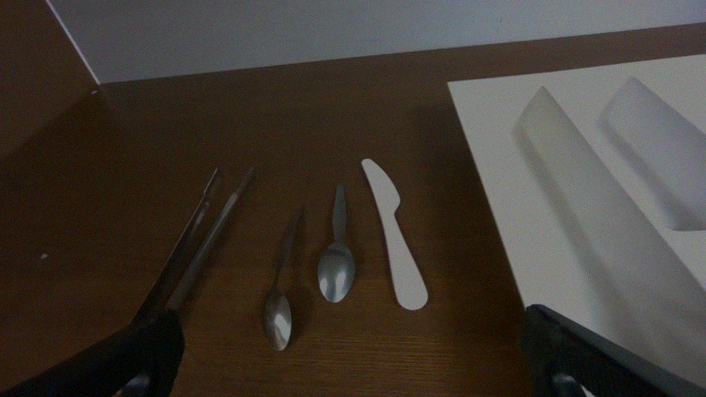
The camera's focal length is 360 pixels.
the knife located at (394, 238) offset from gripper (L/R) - 3 cm right
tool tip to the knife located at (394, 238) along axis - 18 cm
